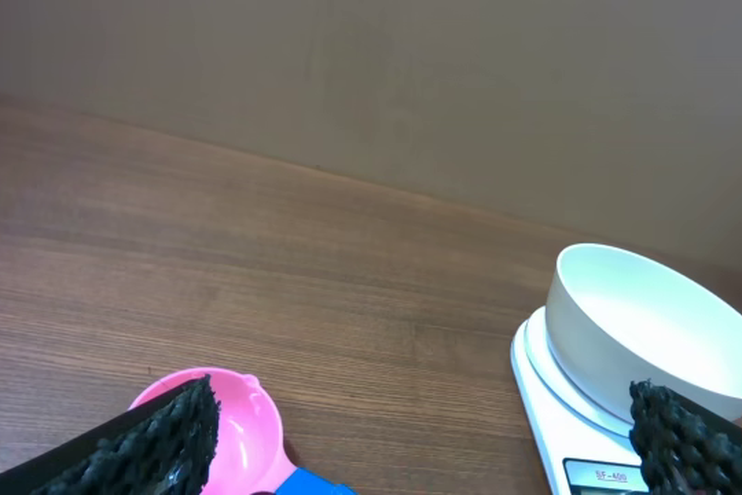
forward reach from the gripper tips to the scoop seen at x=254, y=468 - 0.08 m.
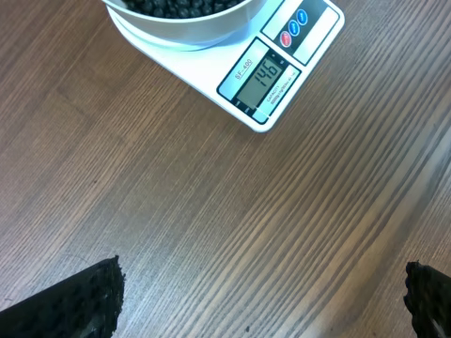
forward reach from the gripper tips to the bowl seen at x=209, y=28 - 0.16 m.
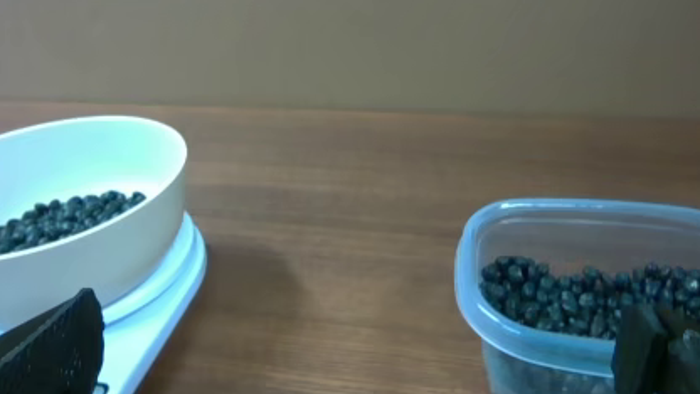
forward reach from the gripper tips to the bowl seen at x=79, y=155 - 0.28 m.
